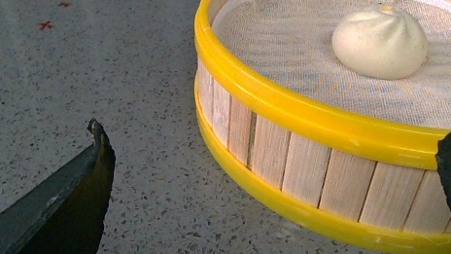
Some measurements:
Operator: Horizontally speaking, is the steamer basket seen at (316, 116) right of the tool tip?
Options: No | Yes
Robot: Yes
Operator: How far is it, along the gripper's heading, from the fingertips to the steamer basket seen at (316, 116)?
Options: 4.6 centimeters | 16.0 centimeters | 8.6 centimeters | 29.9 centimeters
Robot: 4.6 centimeters
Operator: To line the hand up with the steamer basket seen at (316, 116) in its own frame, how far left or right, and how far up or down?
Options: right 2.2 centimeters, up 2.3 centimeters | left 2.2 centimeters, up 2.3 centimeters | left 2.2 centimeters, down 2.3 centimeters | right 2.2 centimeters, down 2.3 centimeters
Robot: right 2.2 centimeters, down 2.3 centimeters
